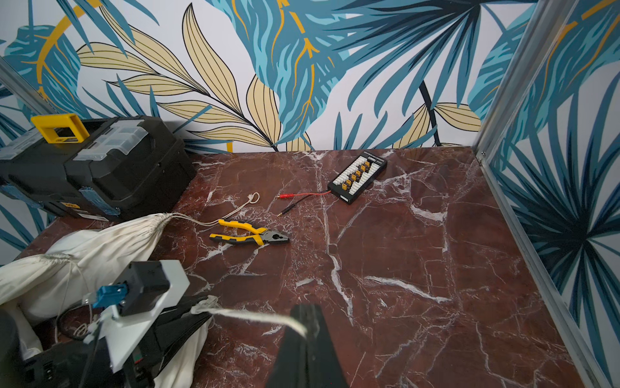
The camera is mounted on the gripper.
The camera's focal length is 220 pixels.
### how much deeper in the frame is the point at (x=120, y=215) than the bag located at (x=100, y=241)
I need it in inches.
3.8 inches

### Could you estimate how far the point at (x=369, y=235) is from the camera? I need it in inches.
17.0 inches

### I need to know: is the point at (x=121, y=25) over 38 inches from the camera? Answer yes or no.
No

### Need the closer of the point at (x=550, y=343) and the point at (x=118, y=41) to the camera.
The point at (x=550, y=343)

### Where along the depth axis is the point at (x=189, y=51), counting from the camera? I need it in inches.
19.4 inches

